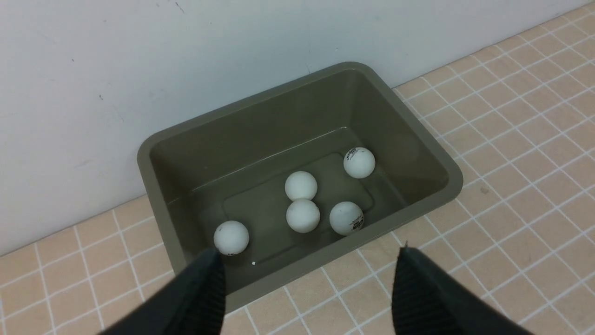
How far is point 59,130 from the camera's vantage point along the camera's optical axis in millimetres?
417

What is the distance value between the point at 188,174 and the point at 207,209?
0.050 metres

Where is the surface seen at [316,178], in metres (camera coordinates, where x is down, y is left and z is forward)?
(0.008, -0.022, 0.554)

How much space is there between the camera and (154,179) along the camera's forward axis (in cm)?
45.1

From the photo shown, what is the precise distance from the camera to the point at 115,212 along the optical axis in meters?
0.532

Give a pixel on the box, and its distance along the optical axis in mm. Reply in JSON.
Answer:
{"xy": [446, 186], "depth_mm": 438}

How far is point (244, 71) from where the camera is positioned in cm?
47.6

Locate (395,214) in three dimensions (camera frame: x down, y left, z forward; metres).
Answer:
(0.042, -0.096, 0.420)

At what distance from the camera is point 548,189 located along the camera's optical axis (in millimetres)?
541

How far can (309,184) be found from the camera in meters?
0.514

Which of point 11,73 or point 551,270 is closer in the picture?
point 11,73

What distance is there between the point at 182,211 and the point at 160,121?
0.106 m

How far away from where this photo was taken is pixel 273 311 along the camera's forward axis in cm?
46.1

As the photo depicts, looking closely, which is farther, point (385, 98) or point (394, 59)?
point (394, 59)

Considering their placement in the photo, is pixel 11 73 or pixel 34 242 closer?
pixel 11 73

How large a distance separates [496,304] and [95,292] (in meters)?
0.447

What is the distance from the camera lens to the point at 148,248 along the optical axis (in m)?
0.506

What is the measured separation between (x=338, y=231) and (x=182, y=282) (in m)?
0.407
